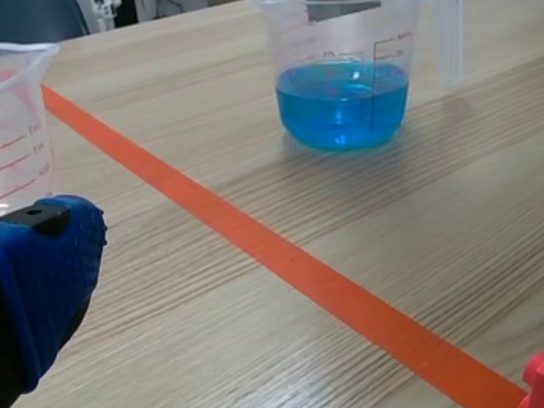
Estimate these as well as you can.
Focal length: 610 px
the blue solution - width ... 4.9 centimetres
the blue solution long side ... 7.2 centimetres
